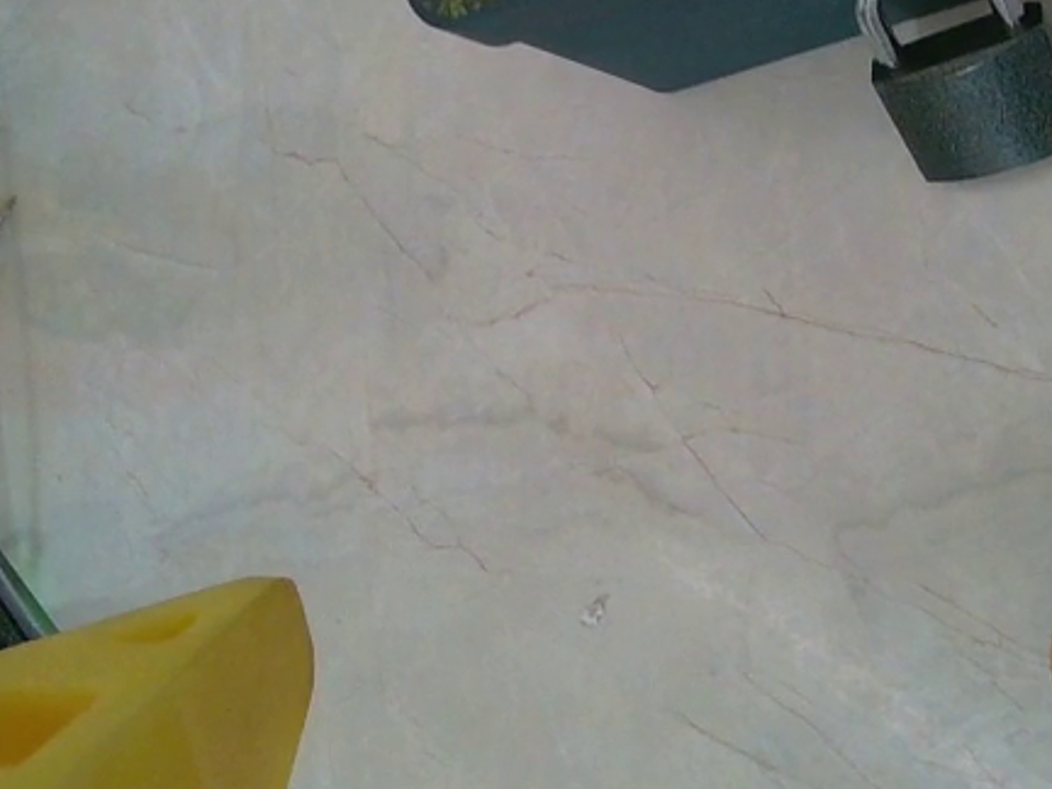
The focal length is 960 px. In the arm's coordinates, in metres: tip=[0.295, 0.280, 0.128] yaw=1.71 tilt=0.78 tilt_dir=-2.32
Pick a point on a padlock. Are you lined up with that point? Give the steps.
Padlock: at (980, 103)
Where the gripper would land if lowered vertically: (984, 494)
Gap right in the image ≈ 0.008 m
Gap up in the image ≈ 0.073 m
Image right, in the arm's axes = (cos(yaw), sin(yaw)) = (cos(1.71), sin(1.71)) = (-0.139, 0.990)
Image up, in the arm's axes = (-sin(yaw), cos(yaw)) = (-0.990, -0.139)
Move = gap right × image right + gap up × image up = 0.008 × (-0.139, 0.990) + 0.073 × (-0.990, -0.139) = (-0.073, -0.002) m
Target = tip + move = (0.295, 0.280) + (-0.073, -0.002) = (0.222, 0.278) m
Length of the move = √((-0.073)² + (-0.002)²) = 0.073 m
Lined up (within 0.02 m)? 0.073 ≥ 0.02, so no
